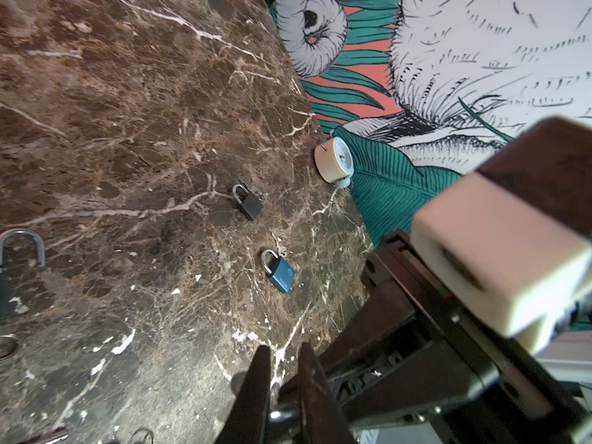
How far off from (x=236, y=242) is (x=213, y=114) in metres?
0.181

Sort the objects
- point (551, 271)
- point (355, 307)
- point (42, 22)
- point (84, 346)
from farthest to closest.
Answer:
1. point (355, 307)
2. point (42, 22)
3. point (84, 346)
4. point (551, 271)

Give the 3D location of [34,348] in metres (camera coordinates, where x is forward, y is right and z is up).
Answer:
(0.168, -0.186, -0.084)

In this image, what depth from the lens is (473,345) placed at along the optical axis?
0.112m

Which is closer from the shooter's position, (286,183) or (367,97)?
(286,183)

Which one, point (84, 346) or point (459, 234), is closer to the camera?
point (459, 234)

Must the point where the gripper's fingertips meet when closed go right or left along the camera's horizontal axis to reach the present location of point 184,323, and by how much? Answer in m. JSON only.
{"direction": "left", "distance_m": 0.108}

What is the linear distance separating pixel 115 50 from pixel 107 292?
0.249 meters

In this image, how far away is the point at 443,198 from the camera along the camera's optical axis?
73 mm

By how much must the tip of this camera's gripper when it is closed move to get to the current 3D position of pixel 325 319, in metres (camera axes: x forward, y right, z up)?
(0.336, 0.055, -0.105)

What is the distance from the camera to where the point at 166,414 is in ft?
0.722

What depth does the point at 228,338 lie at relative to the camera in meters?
0.284

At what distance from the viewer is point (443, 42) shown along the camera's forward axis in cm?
51.7

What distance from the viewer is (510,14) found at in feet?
1.514

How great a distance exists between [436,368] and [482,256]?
6.9 centimetres

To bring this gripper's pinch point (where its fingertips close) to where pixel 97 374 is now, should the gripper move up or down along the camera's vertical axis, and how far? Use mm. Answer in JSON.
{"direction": "down", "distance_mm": 64}

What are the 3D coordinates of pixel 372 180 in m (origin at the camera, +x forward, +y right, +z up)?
(0.686, 0.203, 0.108)

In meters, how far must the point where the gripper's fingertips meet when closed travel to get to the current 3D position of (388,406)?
0.052

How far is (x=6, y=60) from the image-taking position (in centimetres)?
19.0

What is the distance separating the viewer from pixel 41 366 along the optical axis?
168 millimetres

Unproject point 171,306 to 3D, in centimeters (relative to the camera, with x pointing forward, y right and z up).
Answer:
(24.5, -12.6, -7.8)

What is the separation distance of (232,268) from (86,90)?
0.767ft

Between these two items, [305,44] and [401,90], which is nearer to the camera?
[401,90]

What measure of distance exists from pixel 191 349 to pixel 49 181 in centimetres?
19.0

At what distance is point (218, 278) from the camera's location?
11.59 inches

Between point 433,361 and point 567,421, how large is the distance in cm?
4.5

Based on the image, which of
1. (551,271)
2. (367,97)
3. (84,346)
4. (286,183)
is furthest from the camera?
(367,97)
